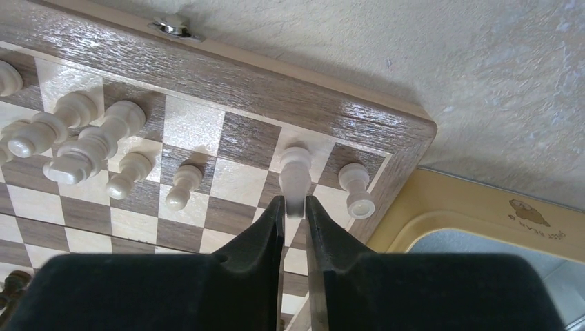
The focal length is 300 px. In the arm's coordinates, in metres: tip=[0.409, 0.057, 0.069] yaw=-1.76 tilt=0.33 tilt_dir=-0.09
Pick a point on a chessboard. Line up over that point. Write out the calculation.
Chessboard: at (61, 218)
Spot straight below the gripper: (297, 167)
Error right in the image ~ -0.159 m
Error up in the image ~ -0.043 m
Image right, in the arm's axes = (cos(yaw), sin(yaw)) = (cos(-1.76), sin(-1.76)) = (-0.188, -0.982)
Image up, in the arm's axes = (-sin(yaw), cos(yaw)) = (0.982, -0.188)
Move = error right * image right + error up * image up = -0.159 * (-0.188, -0.982) + (-0.043) * (0.982, -0.188) = (-0.012, 0.164) m
New position = tip + move = (0.409, 0.057) + (-0.012, 0.164) = (0.397, 0.221) m
Distance to move = sqrt((-0.012)**2 + 0.164**2) = 0.164 m
Lined up to begin with (within 0.02 m)? 0.164 >= 0.02, so no
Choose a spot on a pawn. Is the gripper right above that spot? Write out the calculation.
Pawn: at (134, 163)
Spot straight below the gripper: (297, 167)
Error right in the image ~ -0.089 m
Error up in the image ~ 0.007 m
Image right, in the arm's axes = (cos(yaw), sin(yaw)) = (cos(-1.76), sin(-1.76)) = (-0.188, -0.982)
Image up, in the arm's axes = (-sin(yaw), cos(yaw)) = (0.982, -0.188)
Move = error right * image right + error up * image up = -0.089 * (-0.188, -0.982) + 0.007 * (0.982, -0.188) = (0.024, 0.086) m
New position = tip + move = (0.409, 0.057) + (0.024, 0.086) = (0.433, 0.143) m
Distance to move = sqrt(0.024**2 + 0.086**2) = 0.089 m
Lined up (within 0.02 m)? 0.089 >= 0.02, so no
